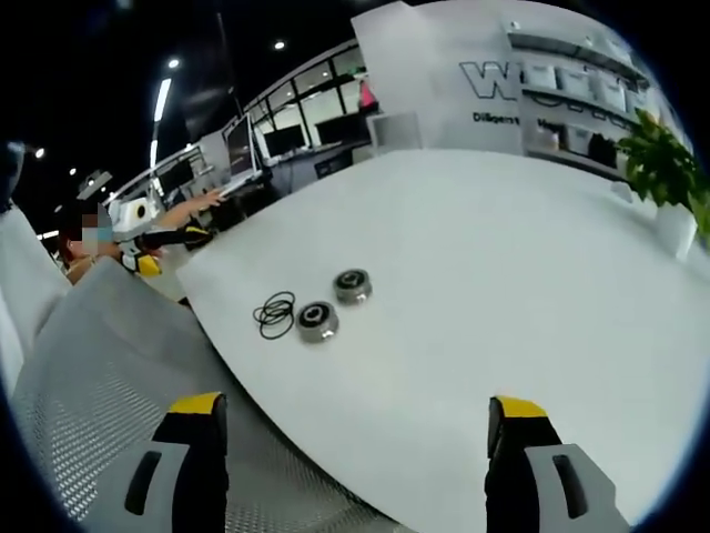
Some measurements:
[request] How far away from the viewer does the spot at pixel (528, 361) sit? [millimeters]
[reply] 148 mm
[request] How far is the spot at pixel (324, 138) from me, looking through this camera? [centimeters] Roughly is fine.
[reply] 333 cm
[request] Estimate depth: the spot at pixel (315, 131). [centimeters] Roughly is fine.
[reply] 354 cm
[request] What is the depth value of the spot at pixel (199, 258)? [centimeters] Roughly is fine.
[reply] 51 cm
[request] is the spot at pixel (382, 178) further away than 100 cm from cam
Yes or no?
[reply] no
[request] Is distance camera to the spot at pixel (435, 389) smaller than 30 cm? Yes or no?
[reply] yes
